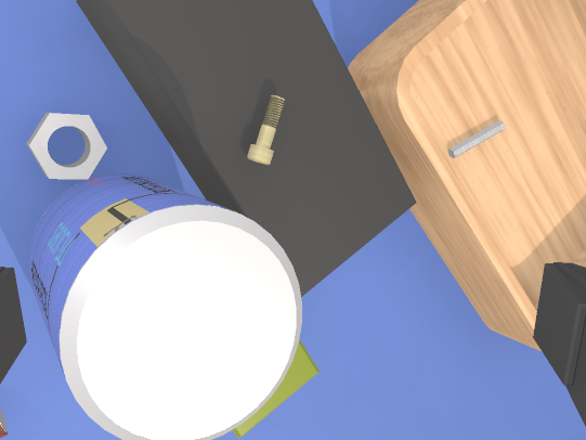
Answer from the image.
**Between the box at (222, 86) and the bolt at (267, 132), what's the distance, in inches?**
1.0 in.

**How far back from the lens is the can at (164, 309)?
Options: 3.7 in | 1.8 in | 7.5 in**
7.5 in

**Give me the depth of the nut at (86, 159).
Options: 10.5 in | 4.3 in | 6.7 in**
10.5 in

